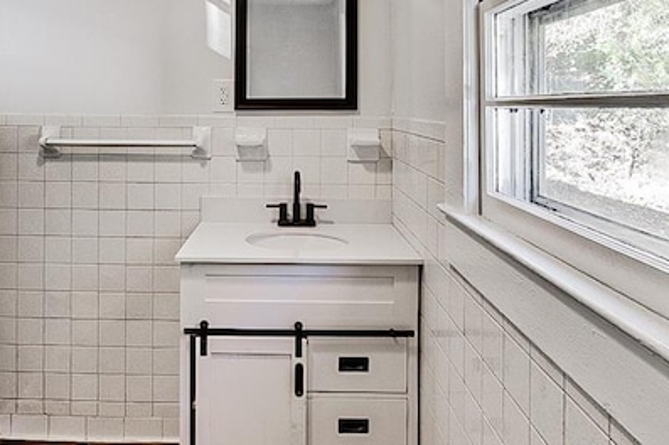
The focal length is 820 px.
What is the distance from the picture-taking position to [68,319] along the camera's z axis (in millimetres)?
3187

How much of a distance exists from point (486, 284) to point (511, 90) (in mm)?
399

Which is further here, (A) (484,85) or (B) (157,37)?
(B) (157,37)

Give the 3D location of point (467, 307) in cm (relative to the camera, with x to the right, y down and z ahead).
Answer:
(29, 19, 184)

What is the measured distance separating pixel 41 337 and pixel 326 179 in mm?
1277

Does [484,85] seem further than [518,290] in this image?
Yes

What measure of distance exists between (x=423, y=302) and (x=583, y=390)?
134 centimetres

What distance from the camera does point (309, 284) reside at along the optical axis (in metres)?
2.45

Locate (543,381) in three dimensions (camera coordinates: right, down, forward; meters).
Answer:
(0.32, 0.25, 1.31)

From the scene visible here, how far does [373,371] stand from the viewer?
2483 mm

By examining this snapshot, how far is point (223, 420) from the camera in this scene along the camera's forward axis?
2.46m

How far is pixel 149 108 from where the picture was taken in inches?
122

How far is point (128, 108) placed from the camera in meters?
3.11

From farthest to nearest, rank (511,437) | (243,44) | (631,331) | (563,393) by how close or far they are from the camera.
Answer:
1. (243,44)
2. (511,437)
3. (563,393)
4. (631,331)

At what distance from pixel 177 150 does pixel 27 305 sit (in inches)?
33.4

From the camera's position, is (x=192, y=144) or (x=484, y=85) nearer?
(x=484, y=85)

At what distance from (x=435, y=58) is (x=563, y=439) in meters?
1.27

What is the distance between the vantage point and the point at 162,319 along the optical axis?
3.20 m

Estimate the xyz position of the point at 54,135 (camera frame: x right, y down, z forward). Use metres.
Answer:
(-1.07, -0.33, 3.08)

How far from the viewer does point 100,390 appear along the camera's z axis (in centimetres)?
321

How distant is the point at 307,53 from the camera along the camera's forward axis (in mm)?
3102

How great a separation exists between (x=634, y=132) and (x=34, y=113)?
8.39 ft

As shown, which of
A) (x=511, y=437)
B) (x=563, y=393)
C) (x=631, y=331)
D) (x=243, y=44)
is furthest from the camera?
(x=243, y=44)
